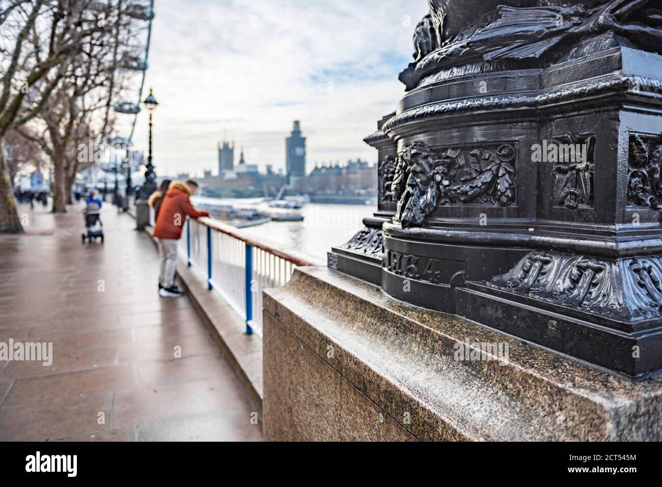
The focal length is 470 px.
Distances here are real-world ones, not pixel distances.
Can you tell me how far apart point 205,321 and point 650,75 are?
5.32m

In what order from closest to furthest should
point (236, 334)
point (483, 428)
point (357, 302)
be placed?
point (483, 428), point (357, 302), point (236, 334)

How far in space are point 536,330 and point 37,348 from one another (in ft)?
16.3

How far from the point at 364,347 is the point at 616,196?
109 cm

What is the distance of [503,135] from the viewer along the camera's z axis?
1.82 metres

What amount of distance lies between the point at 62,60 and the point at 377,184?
17367 mm

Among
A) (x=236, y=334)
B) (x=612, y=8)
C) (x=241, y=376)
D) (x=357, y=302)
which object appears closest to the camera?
(x=612, y=8)

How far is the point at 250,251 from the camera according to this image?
16.6ft

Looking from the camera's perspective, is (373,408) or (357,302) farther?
(357,302)

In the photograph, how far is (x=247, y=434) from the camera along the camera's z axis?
331 centimetres

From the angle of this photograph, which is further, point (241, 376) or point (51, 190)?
point (51, 190)

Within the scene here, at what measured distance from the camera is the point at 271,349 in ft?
9.39

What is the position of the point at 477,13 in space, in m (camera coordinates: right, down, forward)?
(0.63, -0.99, 2.02)

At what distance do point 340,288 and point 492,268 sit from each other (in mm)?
888

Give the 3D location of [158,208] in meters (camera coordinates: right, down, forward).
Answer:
(-3.27, -0.66, 8.87)

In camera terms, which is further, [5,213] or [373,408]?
[5,213]

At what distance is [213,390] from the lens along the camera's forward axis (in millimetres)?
3967

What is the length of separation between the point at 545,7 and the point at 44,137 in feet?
147

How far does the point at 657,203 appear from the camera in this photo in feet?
5.31

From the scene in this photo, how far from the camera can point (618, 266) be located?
1.49 m

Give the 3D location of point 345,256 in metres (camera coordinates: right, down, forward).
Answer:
(0.09, 0.08, 2.92)

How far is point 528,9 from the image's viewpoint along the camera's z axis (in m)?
1.79
